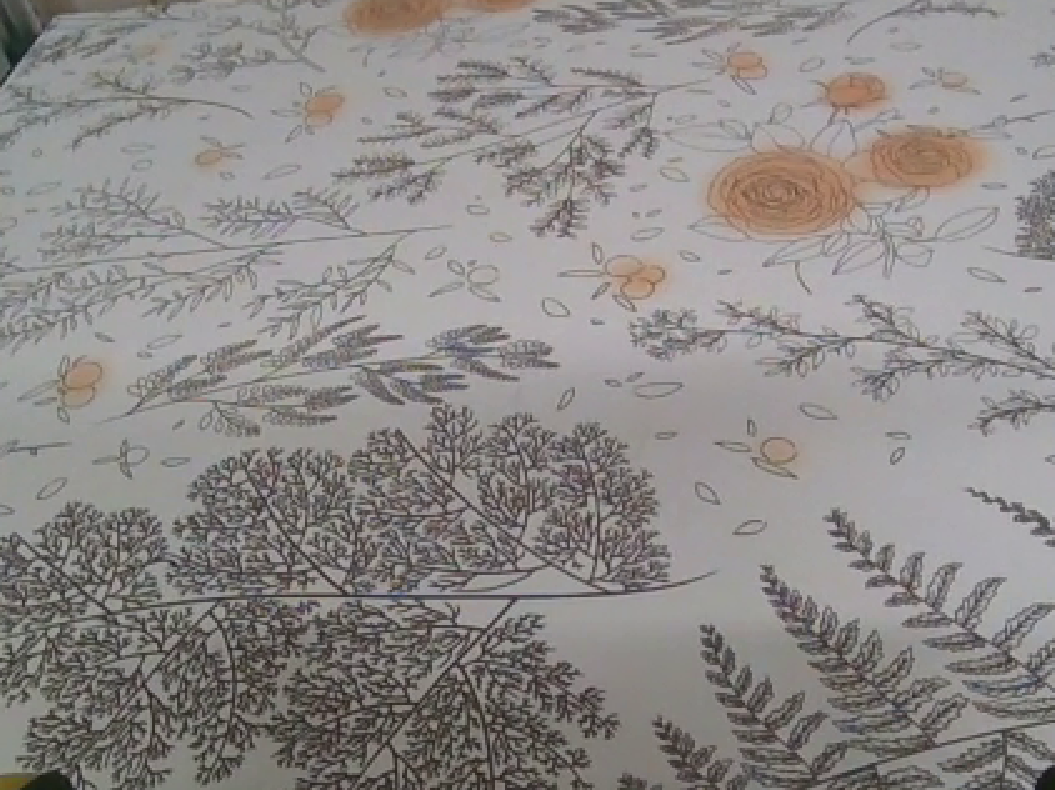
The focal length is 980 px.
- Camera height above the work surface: 16.5 centimetres
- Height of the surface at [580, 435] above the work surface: 0.0 centimetres
